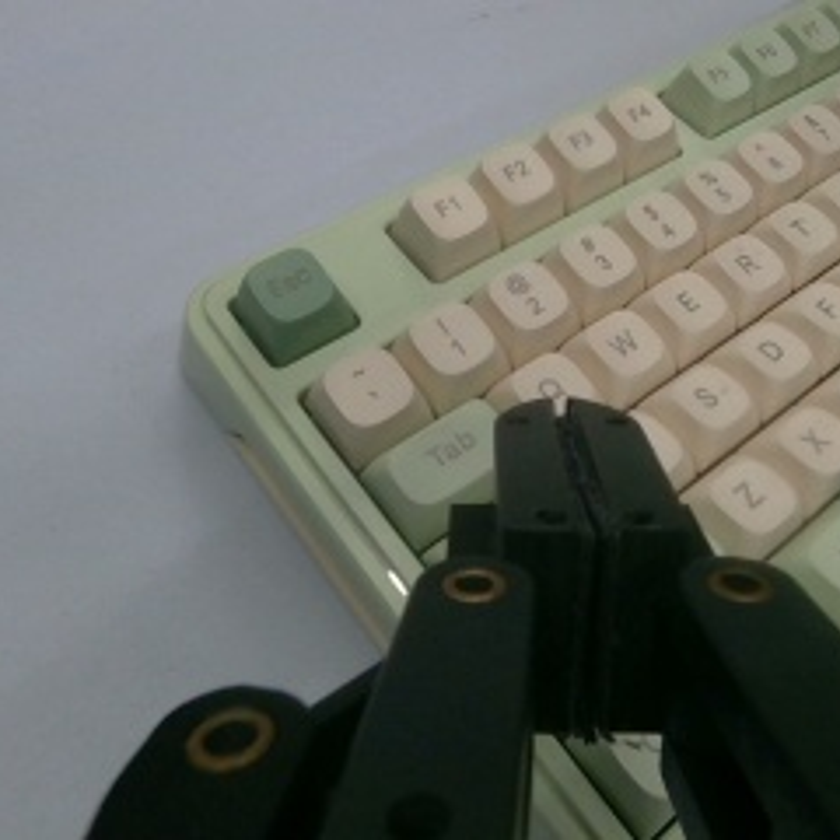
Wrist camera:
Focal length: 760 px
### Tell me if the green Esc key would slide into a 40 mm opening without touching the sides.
Yep

